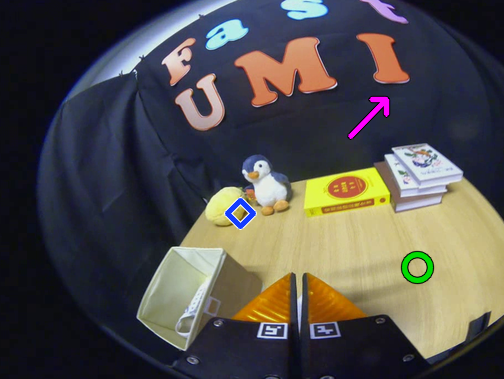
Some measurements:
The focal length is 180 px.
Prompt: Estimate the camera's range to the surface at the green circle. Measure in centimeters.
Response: 21.2 cm

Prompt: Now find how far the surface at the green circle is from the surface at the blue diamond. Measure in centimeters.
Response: 58.3 cm

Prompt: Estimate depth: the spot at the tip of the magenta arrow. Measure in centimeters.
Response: 43.6 cm

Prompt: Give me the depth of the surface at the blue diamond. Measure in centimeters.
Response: 66.6 cm

